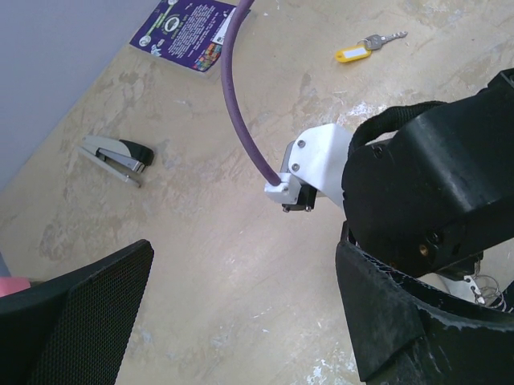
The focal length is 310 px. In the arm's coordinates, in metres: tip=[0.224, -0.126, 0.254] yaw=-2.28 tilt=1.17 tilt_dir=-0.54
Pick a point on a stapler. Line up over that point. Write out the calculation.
Stapler: at (129, 156)
Spot straight below the gripper: (328, 275)
Error right in the picture ≈ -0.288 m
Error up in the picture ≈ 0.182 m
Picture right, in the arm's axes = (cos(yaw), sin(yaw)) = (cos(-2.28), sin(-2.28)) = (-0.651, -0.759)
Picture up, in the arm's axes = (-sin(yaw), cos(yaw)) = (0.759, -0.651)
Move = error right * picture right + error up * picture up = -0.288 * (-0.651, -0.759) + 0.182 * (0.759, -0.651) = (0.326, 0.100) m
New position = tip + move = (0.224, -0.126) + (0.326, 0.100) = (0.550, -0.026) m
Length of the move = sqrt(0.326^2 + 0.100^2) = 0.341 m
Lined up already (within 0.02 m)? 0.341 >= 0.02, so no
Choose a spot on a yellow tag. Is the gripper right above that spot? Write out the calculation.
Yellow tag: at (350, 54)
Spot straight below the gripper: (328, 275)
Error right in the picture ≈ 0.051 m
Error up in the picture ≈ 0.284 m
Picture right, in the arm's axes = (cos(yaw), sin(yaw)) = (cos(-2.28), sin(-2.28)) = (-0.651, -0.759)
Picture up, in the arm's axes = (-sin(yaw), cos(yaw)) = (0.759, -0.651)
Move = error right * picture right + error up * picture up = 0.051 * (-0.651, -0.759) + 0.284 * (0.759, -0.651) = (0.182, -0.224) m
New position = tip + move = (0.224, -0.126) + (0.182, -0.224) = (0.406, -0.350) m
Length of the move = sqrt(0.182^2 + (-0.224)^2) = 0.289 m
Lined up (within 0.02 m)? 0.289 >= 0.02, so no
